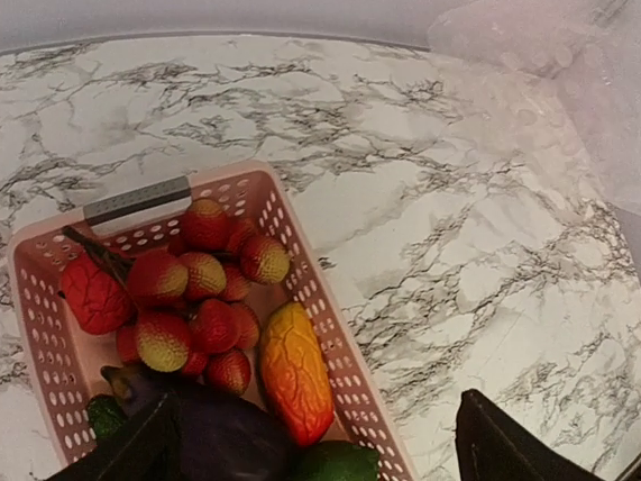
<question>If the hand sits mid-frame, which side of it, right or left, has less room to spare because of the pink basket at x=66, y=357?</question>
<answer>Left.</answer>
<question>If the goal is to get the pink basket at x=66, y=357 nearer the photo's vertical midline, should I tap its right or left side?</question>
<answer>Left.</answer>
